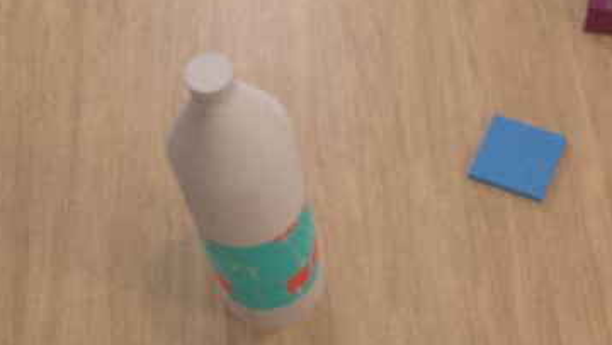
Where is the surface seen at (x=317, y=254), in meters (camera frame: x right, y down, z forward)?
(0.009, 0.066, 0.906)

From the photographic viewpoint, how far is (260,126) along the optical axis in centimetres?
73.1

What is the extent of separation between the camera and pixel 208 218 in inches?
30.74

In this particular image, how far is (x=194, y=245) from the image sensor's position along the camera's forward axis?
38.94 inches

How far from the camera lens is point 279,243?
820 millimetres

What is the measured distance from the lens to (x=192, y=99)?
708mm

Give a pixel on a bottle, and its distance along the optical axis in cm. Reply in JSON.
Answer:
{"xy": [245, 194], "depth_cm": 74.5}

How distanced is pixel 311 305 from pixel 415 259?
9.9 cm

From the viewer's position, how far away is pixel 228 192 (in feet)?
2.431

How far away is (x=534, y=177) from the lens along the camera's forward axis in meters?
0.978

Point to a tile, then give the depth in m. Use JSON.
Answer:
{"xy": [517, 158], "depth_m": 0.989}

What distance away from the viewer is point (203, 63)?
700mm

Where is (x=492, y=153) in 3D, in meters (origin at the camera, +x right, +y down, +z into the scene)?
(0.166, -0.017, 0.995)
